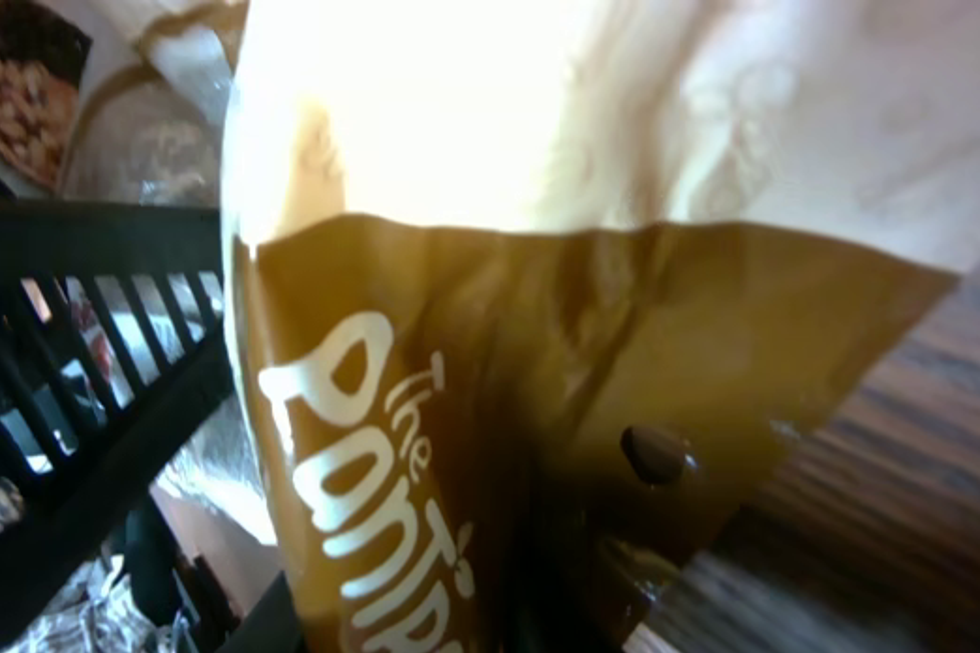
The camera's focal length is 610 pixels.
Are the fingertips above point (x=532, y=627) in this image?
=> yes
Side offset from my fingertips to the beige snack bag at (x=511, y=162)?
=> right 0.8 centimeters
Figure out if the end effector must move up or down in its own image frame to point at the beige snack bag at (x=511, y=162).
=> up
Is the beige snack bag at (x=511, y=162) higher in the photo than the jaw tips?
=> yes
